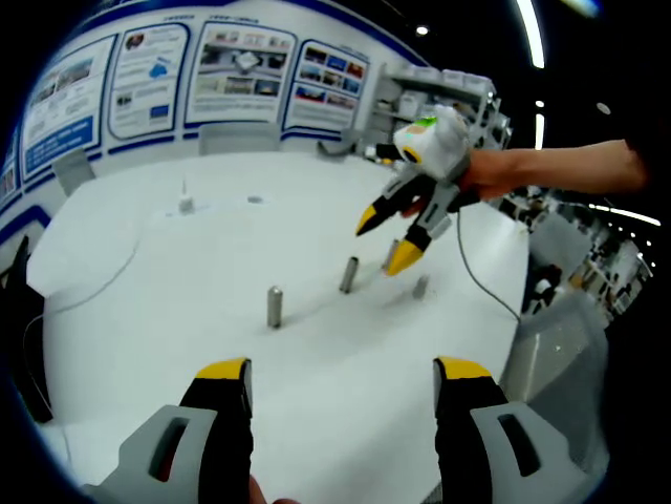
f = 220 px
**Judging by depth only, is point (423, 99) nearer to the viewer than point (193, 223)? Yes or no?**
No

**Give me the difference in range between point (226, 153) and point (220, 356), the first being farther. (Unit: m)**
0.68 meters

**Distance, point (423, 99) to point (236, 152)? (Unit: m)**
2.94 meters

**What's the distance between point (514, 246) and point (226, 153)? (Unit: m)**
1.35 meters

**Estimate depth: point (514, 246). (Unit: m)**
0.74 meters

